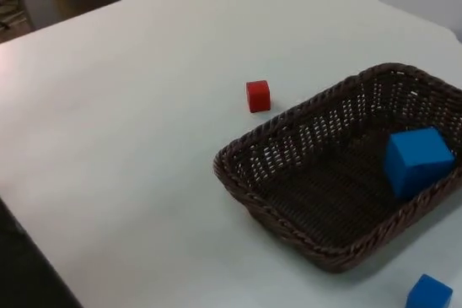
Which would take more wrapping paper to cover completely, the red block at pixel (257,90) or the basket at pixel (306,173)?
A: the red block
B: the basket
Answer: B
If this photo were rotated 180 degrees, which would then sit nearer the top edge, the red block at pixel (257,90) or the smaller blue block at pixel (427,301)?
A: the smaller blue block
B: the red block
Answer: A
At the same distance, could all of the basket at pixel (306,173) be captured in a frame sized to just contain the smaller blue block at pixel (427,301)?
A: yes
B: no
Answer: B
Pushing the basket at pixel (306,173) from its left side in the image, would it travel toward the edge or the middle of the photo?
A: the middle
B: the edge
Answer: B
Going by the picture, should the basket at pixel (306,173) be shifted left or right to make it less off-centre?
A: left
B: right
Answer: A
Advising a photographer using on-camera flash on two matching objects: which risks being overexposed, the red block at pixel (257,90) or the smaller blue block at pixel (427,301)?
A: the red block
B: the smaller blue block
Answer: B
